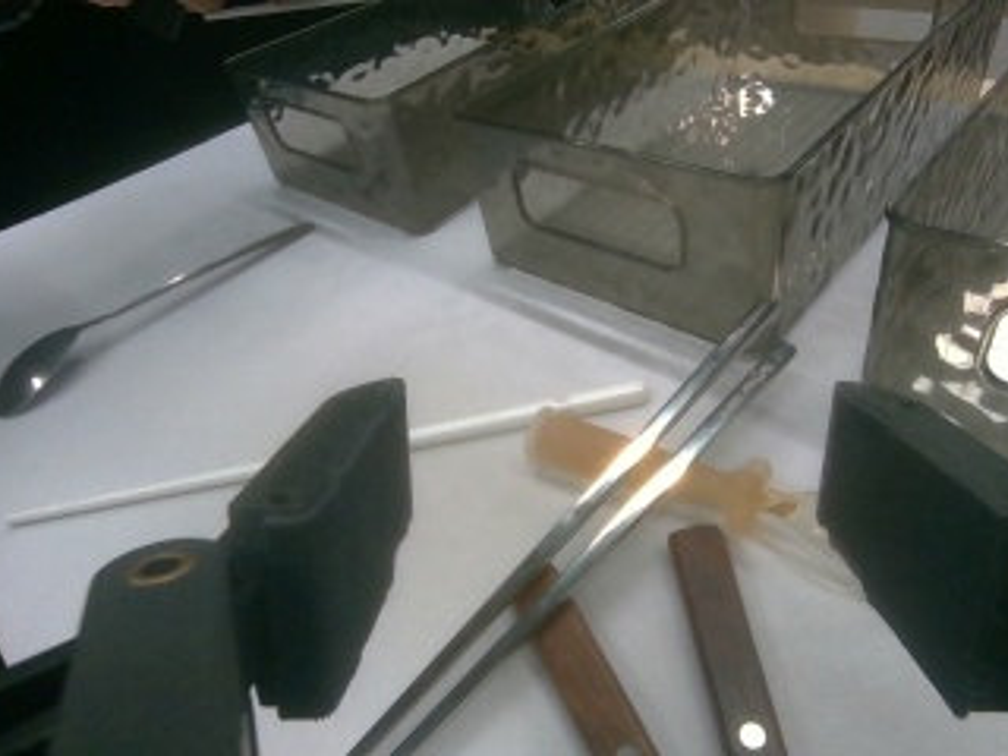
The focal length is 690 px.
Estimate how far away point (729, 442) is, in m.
0.239
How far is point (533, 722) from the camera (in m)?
0.179
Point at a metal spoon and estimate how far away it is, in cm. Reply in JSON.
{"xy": [26, 376], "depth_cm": 31.5}
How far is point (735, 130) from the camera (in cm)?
41.0
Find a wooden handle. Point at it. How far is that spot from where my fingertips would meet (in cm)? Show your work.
Where the fingertips would meet: pixel (607, 418), depth ~ 11.2 cm
Wooden handle: pixel (729, 653), depth ~ 17.5 cm
Forward = object depth - fingertip depth = 17.5 - 11.2 = 6.3 cm
Right of the fingertips ~ 3.6 cm
Down from the fingertips ~ 6.4 cm
Distance = sqrt(forward**2 + right**2 + down**2) = sqrt(6.3**2 + 3.6**2 + 6.4**2) = 9.7 cm
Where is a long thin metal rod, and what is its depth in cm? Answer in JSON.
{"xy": [760, 316], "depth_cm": 24.8}
